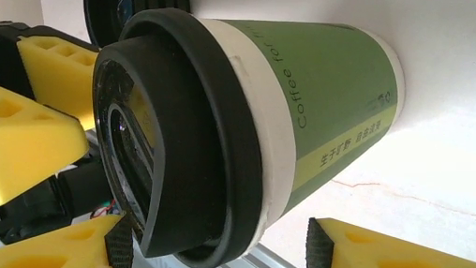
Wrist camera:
How far do the arm's fingertips sit from the black lid at pixel (184, 163) in metres? Answer in JSON.
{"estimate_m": 0.021}
